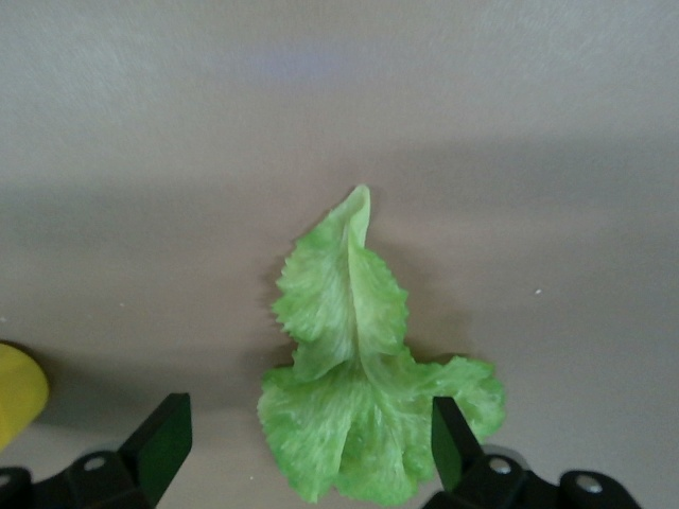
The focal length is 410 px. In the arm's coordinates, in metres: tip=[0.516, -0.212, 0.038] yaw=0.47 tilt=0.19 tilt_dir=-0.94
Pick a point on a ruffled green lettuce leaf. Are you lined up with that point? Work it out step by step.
Ruffled green lettuce leaf: pixel (361, 414)
Where the gripper would land: (316, 366)
Offset right in the image ≈ 0.021 m
Offset up in the image ≈ -0.029 m
Image right, in the arm's axes = (cos(yaw), sin(yaw)) = (cos(0.47), sin(0.47)) = (0.892, 0.453)
Image up, in the arm's axes = (-sin(yaw), cos(yaw)) = (-0.453, 0.892)
Move = offset right * image right + offset up * image up = 0.021 * (0.892, 0.453) + (-0.029) * (-0.453, 0.892) = (0.032, -0.016) m
Goal = tip + move = (0.516, -0.212) + (0.032, -0.016) = (0.548, -0.228) m
Distance to move = sqrt(0.032^2 + (-0.016)^2) = 0.036 m
Lined up (within 0.02 m)? 0.036 >= 0.02, so no
